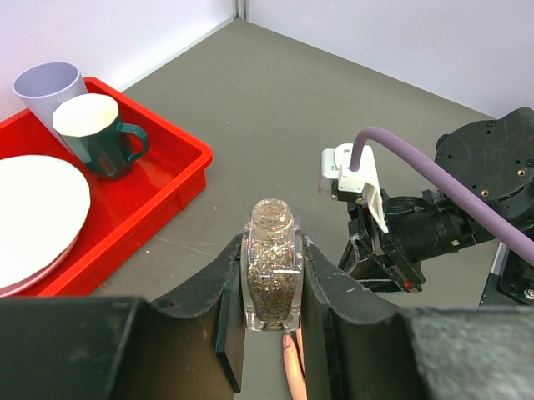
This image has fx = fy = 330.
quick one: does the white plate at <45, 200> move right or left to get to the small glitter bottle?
right

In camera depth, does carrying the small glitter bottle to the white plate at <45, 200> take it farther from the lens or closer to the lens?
farther

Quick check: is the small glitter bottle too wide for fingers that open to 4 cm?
no

